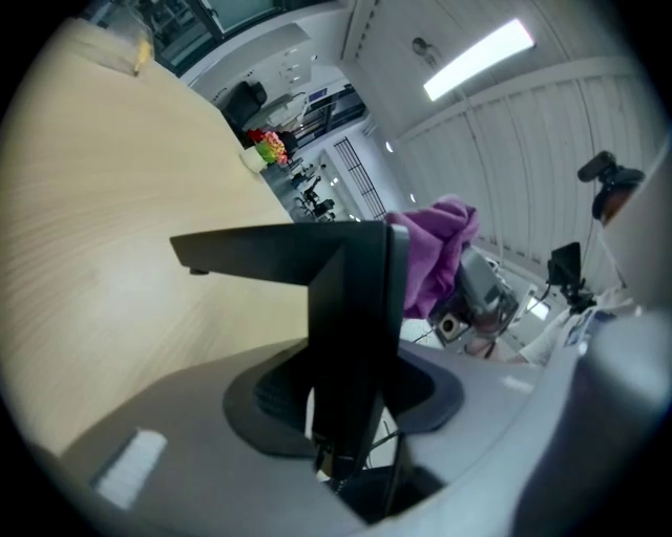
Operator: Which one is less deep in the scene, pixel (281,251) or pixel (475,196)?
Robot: pixel (281,251)
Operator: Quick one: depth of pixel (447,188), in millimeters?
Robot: 2041
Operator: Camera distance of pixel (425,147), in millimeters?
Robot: 1898
